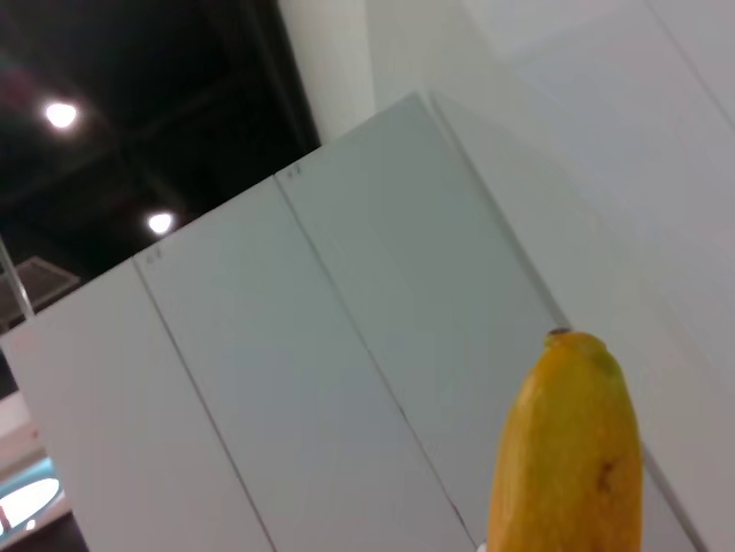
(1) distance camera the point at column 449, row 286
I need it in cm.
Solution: It's roughly 144.7 cm from the lens.
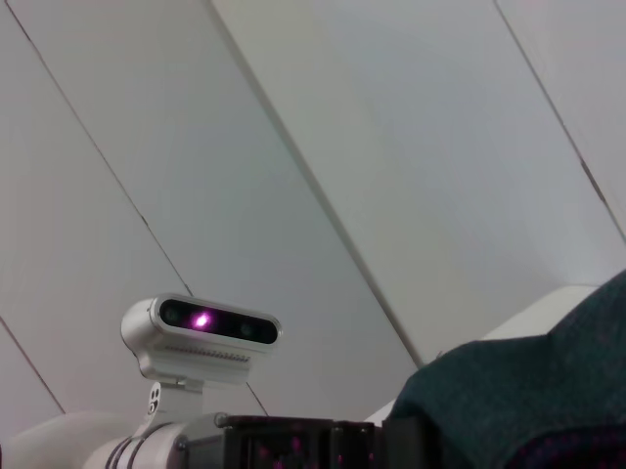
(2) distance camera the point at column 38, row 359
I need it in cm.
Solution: It's roughly 131.1 cm from the lens.
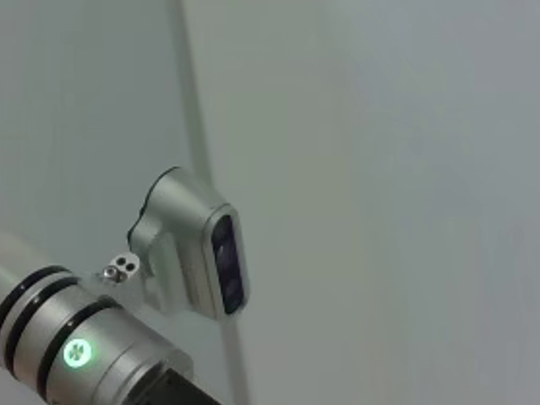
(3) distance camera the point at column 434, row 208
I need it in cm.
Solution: It's roughly 99.5 cm from the lens.
